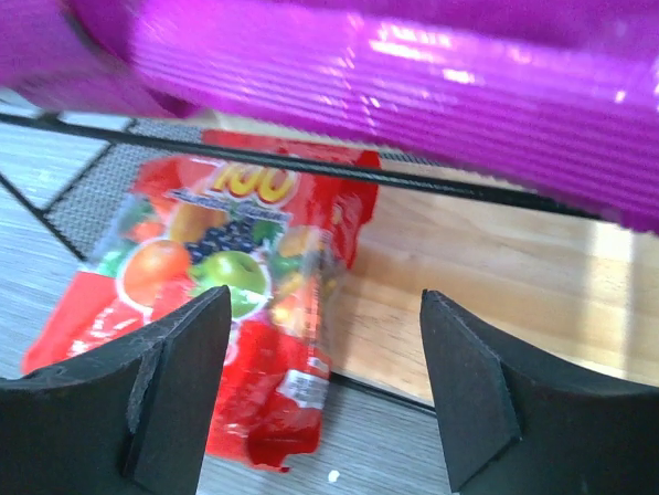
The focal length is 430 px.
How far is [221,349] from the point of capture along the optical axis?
0.139 meters

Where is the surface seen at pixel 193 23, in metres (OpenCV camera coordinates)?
(-0.023, -0.037, 0.072)

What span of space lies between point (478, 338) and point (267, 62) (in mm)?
72

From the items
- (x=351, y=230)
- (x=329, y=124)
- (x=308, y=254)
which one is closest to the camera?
(x=329, y=124)

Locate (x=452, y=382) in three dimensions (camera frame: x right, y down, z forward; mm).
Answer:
(31, 35, 110)

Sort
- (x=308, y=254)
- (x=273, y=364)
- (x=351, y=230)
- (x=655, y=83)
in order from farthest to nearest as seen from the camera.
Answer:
(x=351, y=230)
(x=308, y=254)
(x=273, y=364)
(x=655, y=83)

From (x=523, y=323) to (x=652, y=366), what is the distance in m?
0.056

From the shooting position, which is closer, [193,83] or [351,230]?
[193,83]

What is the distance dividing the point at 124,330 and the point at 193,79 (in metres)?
0.157

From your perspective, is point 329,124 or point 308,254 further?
point 308,254

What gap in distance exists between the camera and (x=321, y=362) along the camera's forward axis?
0.194m

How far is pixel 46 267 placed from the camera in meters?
0.321

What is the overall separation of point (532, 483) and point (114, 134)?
130 millimetres

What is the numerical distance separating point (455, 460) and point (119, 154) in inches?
8.71

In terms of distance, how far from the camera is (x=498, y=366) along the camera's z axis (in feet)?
0.268

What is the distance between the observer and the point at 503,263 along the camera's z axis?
236 mm

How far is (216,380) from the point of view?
133 mm

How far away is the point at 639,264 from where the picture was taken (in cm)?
22.1

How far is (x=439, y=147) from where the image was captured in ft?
0.200

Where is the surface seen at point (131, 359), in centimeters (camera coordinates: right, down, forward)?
(-3.9, 2.2, 8.4)

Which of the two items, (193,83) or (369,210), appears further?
(369,210)

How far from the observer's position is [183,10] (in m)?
0.072

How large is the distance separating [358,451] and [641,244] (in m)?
0.183
